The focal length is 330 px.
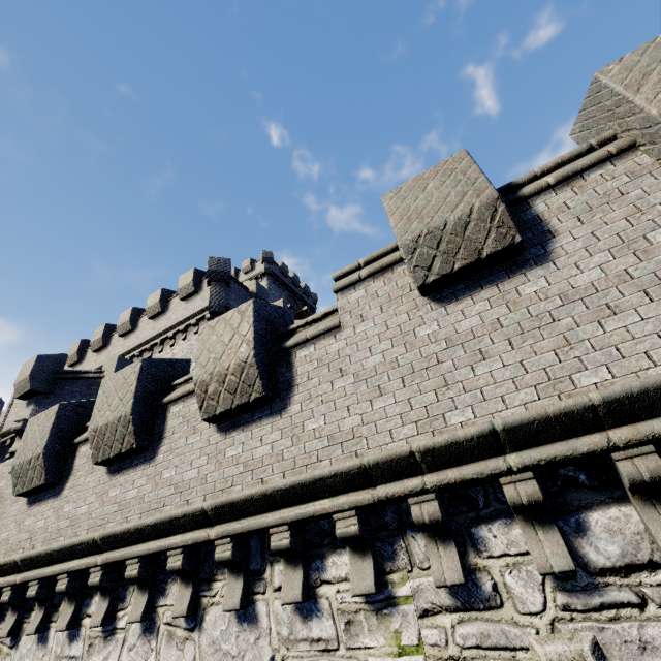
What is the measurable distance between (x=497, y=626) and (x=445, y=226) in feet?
14.4

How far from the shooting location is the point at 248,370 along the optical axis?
17.1 feet

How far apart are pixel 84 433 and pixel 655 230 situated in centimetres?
1082

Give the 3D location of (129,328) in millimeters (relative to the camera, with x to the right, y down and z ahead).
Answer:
(-13467, -104, 22156)

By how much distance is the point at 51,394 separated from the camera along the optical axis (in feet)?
51.6

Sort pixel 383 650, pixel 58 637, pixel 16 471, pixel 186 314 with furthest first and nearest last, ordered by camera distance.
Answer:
pixel 186 314 → pixel 16 471 → pixel 58 637 → pixel 383 650

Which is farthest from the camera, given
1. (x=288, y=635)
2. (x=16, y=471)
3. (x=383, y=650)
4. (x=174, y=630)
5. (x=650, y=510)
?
(x=16, y=471)

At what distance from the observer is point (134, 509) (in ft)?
18.9

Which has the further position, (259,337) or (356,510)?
(259,337)

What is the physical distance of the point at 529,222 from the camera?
433 centimetres

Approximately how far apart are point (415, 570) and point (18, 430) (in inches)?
721

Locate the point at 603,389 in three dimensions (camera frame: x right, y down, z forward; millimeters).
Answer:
(2599, 565, 3145)

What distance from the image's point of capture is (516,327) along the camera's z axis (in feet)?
12.6

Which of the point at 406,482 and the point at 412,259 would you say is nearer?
the point at 406,482

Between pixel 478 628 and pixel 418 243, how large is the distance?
4.31m

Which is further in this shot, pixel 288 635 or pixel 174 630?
pixel 174 630

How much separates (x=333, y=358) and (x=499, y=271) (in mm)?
2560

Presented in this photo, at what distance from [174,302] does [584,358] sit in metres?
22.0

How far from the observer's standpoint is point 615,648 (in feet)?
9.14

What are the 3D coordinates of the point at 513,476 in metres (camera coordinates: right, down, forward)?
(1.84, 1.47, 3.32)

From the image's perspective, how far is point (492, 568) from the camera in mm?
3402

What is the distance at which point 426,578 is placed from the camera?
364 cm

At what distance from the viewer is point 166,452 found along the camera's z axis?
5.99m
